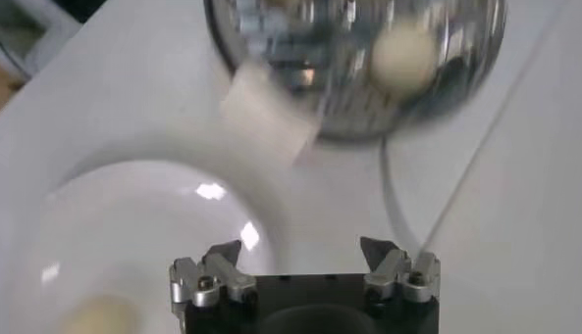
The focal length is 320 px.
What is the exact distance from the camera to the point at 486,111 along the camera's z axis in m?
0.60

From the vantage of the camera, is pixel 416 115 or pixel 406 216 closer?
pixel 416 115

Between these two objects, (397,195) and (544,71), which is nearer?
(397,195)

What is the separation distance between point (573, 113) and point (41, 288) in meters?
0.97

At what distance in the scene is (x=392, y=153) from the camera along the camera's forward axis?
0.54m

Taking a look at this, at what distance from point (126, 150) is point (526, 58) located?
29.38 inches

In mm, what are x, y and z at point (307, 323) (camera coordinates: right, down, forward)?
(7, 62, 126)

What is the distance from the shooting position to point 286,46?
1.110ft

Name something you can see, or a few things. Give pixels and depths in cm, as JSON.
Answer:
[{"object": "plate", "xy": [125, 215], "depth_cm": 41.3}, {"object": "steamer", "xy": [360, 89], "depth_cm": 35.8}]

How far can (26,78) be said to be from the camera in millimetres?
879

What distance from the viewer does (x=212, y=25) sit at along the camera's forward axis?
30.3 centimetres

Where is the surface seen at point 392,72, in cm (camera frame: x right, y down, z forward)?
(10.6, -9.9, 34.2)

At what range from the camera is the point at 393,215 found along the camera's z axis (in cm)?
53.2

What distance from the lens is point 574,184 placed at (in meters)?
0.65

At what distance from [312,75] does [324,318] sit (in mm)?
268

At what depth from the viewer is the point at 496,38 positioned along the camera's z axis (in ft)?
1.07

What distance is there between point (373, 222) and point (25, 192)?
0.48 m

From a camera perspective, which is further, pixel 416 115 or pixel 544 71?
pixel 544 71
